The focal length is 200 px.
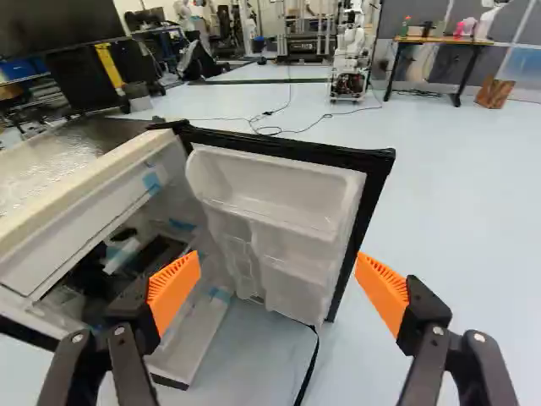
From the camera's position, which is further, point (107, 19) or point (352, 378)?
point (107, 19)

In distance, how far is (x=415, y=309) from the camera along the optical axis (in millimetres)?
112

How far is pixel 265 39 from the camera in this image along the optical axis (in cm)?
566.0

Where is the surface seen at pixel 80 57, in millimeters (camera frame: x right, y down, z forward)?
(-2917, -2277, 2823)

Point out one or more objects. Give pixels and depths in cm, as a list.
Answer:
- fridge door (296, 222): 47.1 cm

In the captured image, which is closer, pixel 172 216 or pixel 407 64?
pixel 172 216

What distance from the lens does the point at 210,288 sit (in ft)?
2.94

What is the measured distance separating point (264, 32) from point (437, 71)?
497.4 cm

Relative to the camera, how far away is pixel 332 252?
1.570ft

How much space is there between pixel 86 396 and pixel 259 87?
4.60 m

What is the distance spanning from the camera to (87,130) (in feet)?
1.61

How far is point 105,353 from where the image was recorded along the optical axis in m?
0.10

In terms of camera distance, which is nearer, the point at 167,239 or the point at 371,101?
the point at 167,239

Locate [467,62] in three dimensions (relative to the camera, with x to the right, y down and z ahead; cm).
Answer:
(257.7, -205.3, 265.6)

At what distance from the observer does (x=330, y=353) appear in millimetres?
797

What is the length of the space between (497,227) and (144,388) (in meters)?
1.79

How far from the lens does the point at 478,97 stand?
8.696 feet

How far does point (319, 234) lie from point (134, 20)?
6919 millimetres
